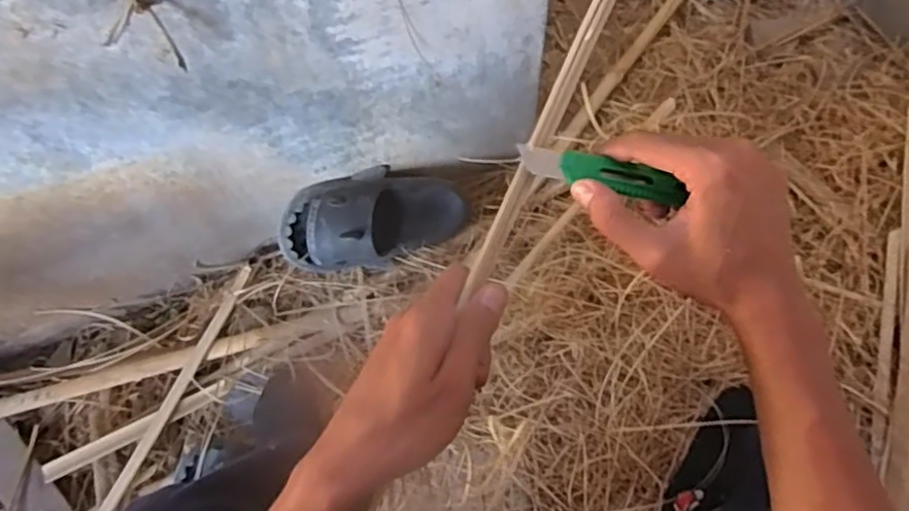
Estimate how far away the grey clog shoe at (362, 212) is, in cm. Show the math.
Opposite edges: (279, 248), (461, 194)
Physical span parallel to the image plane: about 28.4 cm
Span in pixels = sqrt((461 - 279)^2 + (248 - 194)^2) = 190 px
Focal length: about 670 px
Distance from the camera = focal length * physical span / span in pixels = 670 * 28.4 / 190 = 100.1 cm
